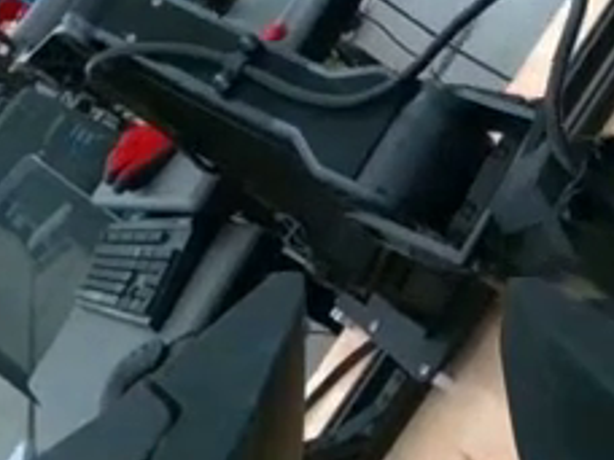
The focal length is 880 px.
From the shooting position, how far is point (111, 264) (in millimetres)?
1369

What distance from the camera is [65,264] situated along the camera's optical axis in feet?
5.961

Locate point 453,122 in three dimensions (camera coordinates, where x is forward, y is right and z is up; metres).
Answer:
(0.385, 0.065, 0.048)

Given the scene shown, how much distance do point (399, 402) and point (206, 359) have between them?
2.144ft

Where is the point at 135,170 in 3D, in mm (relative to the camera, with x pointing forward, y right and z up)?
(1248, -243, 86)

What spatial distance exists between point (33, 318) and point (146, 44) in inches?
57.94

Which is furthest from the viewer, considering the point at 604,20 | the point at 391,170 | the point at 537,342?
the point at 604,20

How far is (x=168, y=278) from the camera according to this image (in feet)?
3.675

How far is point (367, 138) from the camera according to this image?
15.41 inches

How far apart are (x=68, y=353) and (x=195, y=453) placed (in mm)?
1371

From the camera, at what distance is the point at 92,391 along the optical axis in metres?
1.176

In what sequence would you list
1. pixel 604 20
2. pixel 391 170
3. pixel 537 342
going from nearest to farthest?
pixel 537 342
pixel 391 170
pixel 604 20

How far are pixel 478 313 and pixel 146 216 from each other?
27.82 inches

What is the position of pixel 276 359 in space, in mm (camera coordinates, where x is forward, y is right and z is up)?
(82, -3, -12)

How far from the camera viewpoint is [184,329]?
105.0 centimetres

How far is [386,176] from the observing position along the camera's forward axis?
1.258ft

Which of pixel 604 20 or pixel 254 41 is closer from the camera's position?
pixel 254 41

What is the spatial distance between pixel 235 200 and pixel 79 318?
0.472 meters

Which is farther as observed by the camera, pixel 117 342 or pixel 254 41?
pixel 117 342

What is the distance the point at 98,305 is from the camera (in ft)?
4.387

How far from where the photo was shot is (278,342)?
8.6 cm

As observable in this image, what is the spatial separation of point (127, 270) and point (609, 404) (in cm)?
122.6
